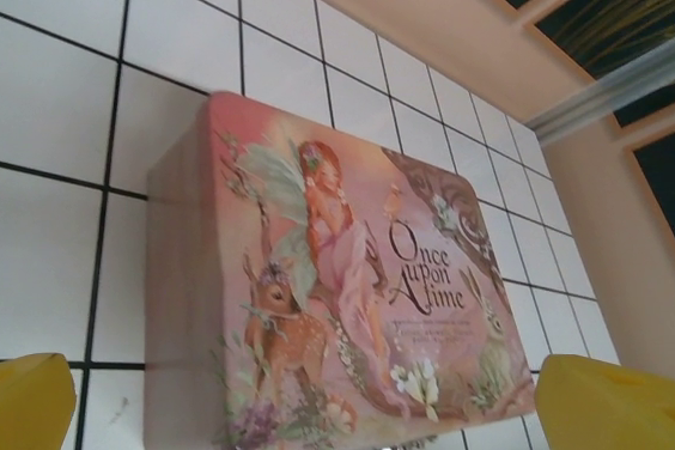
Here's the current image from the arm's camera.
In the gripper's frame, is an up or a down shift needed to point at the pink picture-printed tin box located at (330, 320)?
Down

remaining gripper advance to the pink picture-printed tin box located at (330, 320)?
11 cm

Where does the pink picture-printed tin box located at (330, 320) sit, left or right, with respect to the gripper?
Right

